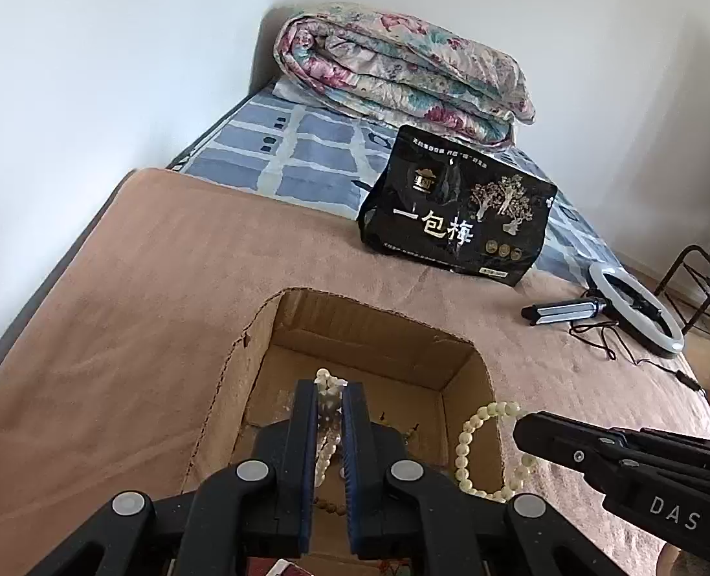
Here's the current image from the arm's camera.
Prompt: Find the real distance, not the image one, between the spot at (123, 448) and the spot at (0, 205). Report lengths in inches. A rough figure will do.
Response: roughly 8 in

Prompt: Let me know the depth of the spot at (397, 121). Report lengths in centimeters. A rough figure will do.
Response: The spot at (397, 121) sits about 103 cm away.

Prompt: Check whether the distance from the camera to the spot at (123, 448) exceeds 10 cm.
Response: Yes

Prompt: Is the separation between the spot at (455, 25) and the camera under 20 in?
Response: No

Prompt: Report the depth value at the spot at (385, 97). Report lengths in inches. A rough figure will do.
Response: I'd estimate 39 in.

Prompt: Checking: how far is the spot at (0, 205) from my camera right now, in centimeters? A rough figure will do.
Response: Around 20 cm.

